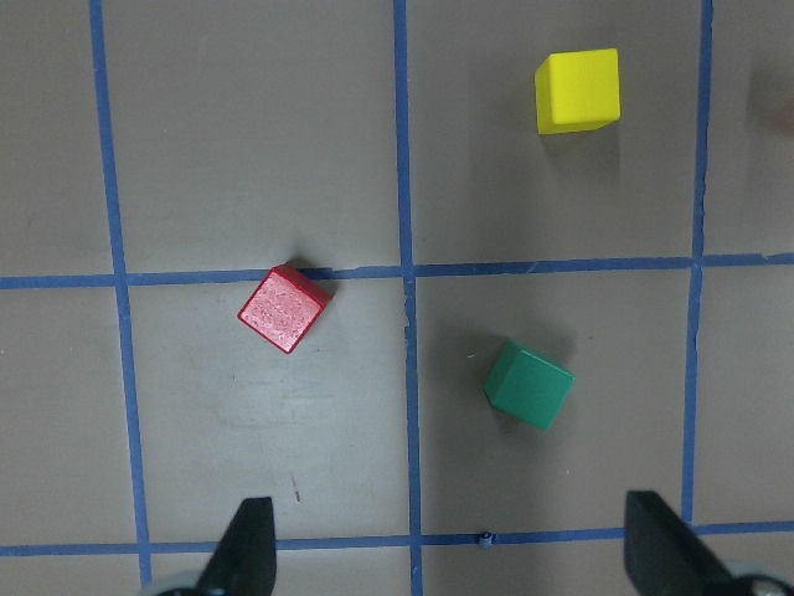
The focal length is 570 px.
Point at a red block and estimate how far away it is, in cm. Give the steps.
Location: (288, 301)
Endpoints: (258, 287), (310, 326)
Apparent size = sqrt((310 - 258)^2 + (326 - 287)^2) = 65 px
Actual size: about 4.8 cm
Depth = focal length * actual size / apparent size = 570 * 4.8 / 65 = 42.1 cm
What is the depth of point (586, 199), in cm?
47.1
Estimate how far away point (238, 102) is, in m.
0.459
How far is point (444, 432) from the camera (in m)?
0.493
